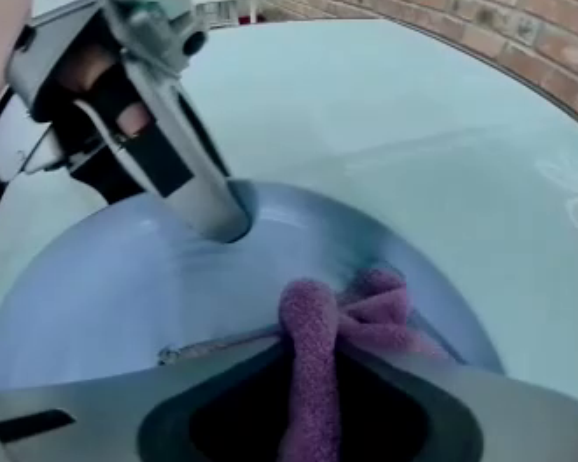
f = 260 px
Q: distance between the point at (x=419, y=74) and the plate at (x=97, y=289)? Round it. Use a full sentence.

The direct distance between the point at (x=419, y=74) and the plate at (x=97, y=289) works out to 18 inches.

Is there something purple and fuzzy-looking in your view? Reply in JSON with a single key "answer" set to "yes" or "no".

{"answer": "yes"}

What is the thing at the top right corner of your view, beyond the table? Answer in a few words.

A brick wall.

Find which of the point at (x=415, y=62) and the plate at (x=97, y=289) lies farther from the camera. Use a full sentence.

Checking the point at (x=415, y=62) against the plate at (x=97, y=289), the farther from the camera turns out to be the point at (x=415, y=62).

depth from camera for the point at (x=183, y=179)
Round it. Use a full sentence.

The camera depth at the point at (x=183, y=179) is 4 inches.

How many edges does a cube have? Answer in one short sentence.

A cube has twelve edges.

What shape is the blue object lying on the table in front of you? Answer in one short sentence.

It is round.

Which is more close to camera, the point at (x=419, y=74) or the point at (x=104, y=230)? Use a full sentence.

Of the two, the point at (x=419, y=74) and the point at (x=104, y=230), the one nearest the camera is the point at (x=104, y=230).

